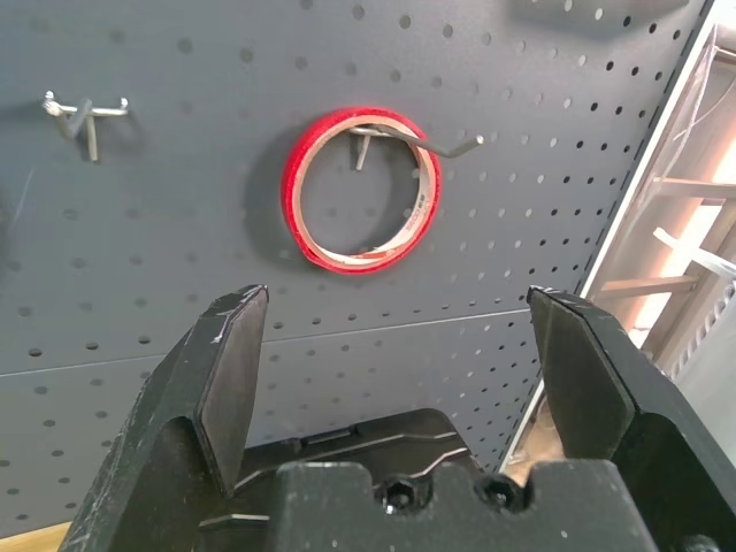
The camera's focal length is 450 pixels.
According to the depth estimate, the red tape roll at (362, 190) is 257 mm from the camera.
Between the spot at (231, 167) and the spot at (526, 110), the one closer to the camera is the spot at (231, 167).
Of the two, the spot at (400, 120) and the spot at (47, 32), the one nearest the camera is the spot at (47, 32).
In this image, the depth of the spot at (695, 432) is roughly 72 mm.
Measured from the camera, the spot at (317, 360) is 306 mm away.
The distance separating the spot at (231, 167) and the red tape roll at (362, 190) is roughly 73 mm.
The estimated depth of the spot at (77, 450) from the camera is 262 mm.
